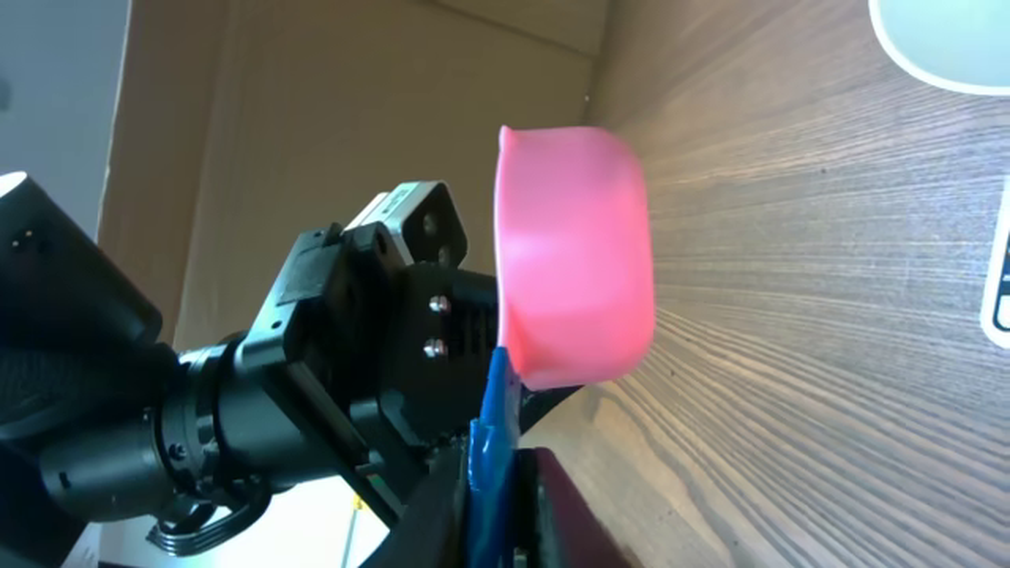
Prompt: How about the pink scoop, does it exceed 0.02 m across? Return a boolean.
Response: true

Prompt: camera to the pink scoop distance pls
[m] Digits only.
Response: 0.110

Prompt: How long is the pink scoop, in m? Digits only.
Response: 0.061

